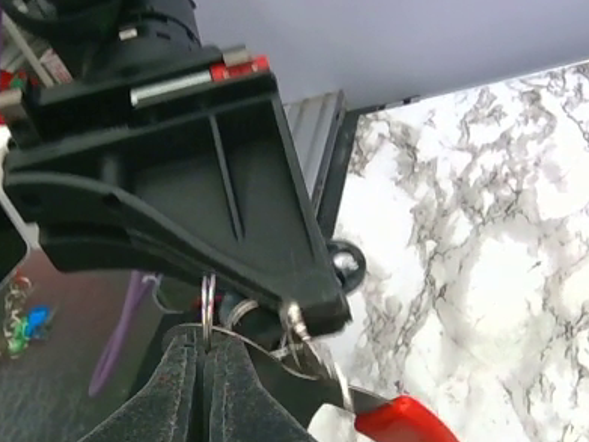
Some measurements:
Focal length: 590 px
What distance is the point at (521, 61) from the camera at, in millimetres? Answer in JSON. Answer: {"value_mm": 683}
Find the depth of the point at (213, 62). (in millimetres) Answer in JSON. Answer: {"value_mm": 208}
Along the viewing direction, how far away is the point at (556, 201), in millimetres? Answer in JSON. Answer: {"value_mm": 484}
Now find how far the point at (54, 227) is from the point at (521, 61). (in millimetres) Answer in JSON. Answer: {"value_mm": 602}
